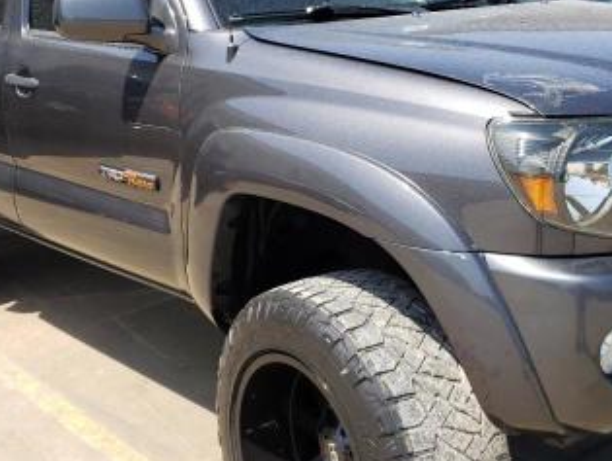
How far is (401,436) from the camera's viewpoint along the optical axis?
214 centimetres

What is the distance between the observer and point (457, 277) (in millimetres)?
2118

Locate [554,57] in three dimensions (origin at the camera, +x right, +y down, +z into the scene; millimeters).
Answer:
(607, -422, 2362)

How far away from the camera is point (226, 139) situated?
8.69ft

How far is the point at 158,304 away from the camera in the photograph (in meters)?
4.82

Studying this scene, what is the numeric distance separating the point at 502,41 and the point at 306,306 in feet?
2.84

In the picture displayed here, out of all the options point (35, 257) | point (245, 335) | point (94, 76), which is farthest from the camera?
point (35, 257)

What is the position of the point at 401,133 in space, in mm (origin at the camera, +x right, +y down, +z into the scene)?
(217, -221, 2235)

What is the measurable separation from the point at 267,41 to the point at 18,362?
2.18 meters

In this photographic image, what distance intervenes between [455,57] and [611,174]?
524 millimetres

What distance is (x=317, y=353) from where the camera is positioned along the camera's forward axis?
2313 millimetres

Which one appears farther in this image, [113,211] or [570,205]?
[113,211]

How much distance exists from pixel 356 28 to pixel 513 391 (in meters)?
1.18

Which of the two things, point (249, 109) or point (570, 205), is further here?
point (249, 109)

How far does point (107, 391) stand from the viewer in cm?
396

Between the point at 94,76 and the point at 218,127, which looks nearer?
the point at 218,127

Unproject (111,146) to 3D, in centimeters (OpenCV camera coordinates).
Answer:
(-60, -26, 313)

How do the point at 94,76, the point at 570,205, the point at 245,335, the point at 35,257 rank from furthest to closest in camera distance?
the point at 35,257 → the point at 94,76 → the point at 245,335 → the point at 570,205

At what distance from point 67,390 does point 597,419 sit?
2.48 m

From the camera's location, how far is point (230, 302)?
2967 millimetres

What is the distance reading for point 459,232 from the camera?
2.12 meters

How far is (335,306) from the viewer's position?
7.66 feet

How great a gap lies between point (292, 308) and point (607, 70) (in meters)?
0.94
